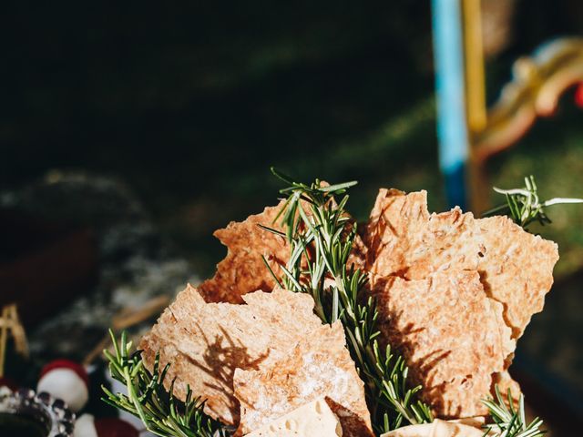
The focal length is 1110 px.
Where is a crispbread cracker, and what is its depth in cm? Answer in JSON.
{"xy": [462, 249], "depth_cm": 55.0}
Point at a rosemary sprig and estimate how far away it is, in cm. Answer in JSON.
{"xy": [343, 294], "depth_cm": 53.8}
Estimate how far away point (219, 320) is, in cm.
54.6
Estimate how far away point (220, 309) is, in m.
0.541
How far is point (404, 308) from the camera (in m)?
0.552
